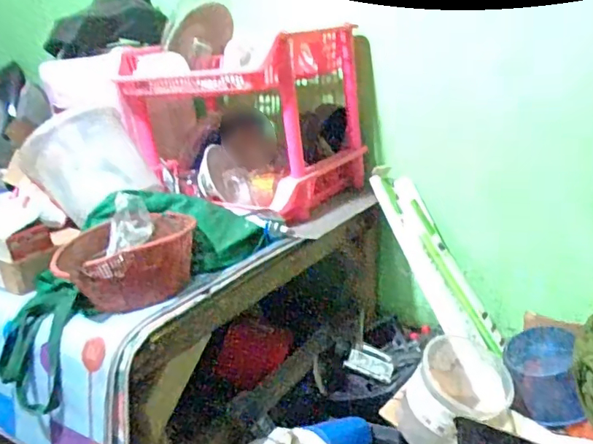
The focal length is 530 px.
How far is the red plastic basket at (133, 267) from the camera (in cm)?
82.1
